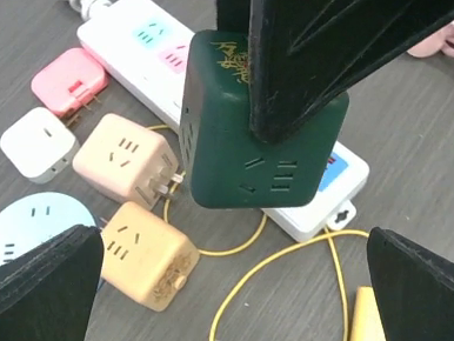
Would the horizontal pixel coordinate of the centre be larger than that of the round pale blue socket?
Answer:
yes
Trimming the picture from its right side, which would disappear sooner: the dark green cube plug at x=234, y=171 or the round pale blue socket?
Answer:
the dark green cube plug
